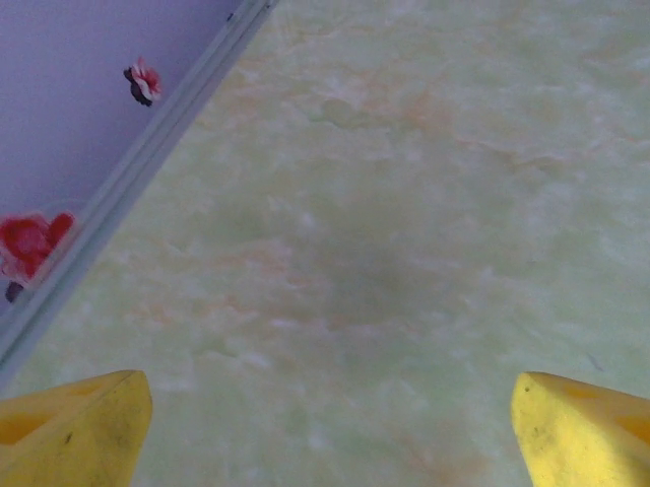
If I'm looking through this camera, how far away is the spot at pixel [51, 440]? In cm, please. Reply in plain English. Measured from the camera, the spot at pixel [51, 440] is 6.3 centimeters away.
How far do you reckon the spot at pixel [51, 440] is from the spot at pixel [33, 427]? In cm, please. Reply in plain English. Going straight from the spot at pixel [51, 440] to the spot at pixel [33, 427] covers 1.1 centimeters.
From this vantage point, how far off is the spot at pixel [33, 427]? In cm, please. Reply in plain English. Measured from the camera, the spot at pixel [33, 427] is 7.0 centimeters away.
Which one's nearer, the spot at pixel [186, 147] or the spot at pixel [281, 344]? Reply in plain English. In the comparison between the spot at pixel [186, 147] and the spot at pixel [281, 344], the closer to the camera is the spot at pixel [281, 344].
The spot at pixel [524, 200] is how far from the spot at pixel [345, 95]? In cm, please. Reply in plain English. The real-world distance between the spot at pixel [345, 95] and the spot at pixel [524, 200] is approximately 15.9 centimeters.
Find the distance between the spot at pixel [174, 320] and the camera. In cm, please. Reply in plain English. Looking through the camera, the spot at pixel [174, 320] is about 24.7 centimeters away.
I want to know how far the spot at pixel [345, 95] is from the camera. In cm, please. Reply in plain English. In camera coordinates, the spot at pixel [345, 95] has a depth of 32.1 centimeters.
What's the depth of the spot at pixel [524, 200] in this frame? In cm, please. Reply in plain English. The distance between the camera and the spot at pixel [524, 200] comes out to 25.2 centimeters.
